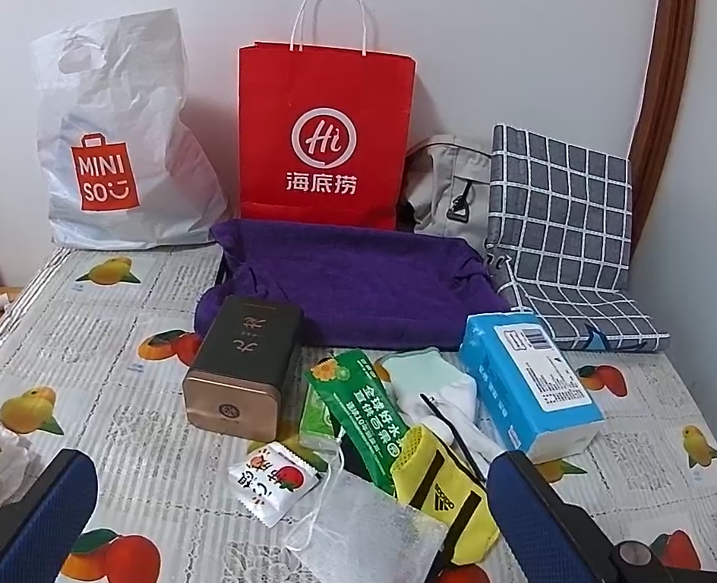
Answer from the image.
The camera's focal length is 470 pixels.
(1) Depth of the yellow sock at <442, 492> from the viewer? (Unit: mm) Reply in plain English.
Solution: The yellow sock at <442, 492> is at a depth of 319mm.
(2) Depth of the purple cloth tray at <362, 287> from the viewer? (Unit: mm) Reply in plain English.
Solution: The purple cloth tray at <362, 287> is at a depth of 590mm.
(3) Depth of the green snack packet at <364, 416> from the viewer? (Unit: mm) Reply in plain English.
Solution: The green snack packet at <364, 416> is at a depth of 340mm.
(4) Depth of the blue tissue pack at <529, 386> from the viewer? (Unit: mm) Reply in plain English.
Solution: The blue tissue pack at <529, 386> is at a depth of 403mm.
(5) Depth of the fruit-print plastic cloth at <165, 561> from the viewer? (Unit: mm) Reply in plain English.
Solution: The fruit-print plastic cloth at <165, 561> is at a depth of 271mm.
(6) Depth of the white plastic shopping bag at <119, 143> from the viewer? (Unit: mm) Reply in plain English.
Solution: The white plastic shopping bag at <119, 143> is at a depth of 476mm.
